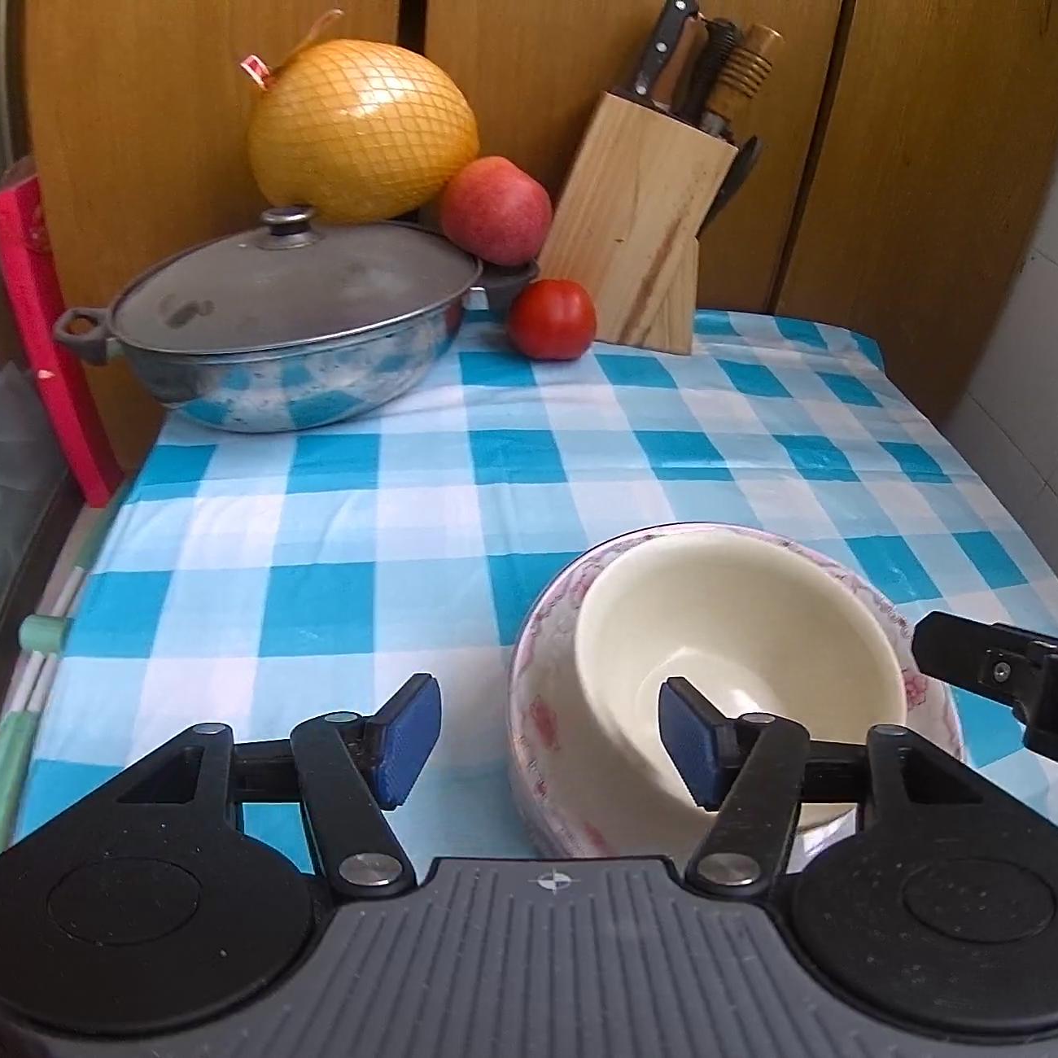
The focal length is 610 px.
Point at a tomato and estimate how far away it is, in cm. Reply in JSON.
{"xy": [553, 317], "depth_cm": 42.6}
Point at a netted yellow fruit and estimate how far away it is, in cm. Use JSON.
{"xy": [358, 130], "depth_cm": 29.8}
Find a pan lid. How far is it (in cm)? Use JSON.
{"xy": [295, 281], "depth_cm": 31.6}
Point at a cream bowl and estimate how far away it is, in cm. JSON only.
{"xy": [738, 615], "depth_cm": 22.7}
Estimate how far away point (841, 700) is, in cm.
19.9
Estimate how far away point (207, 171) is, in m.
0.397
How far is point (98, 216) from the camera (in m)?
0.391
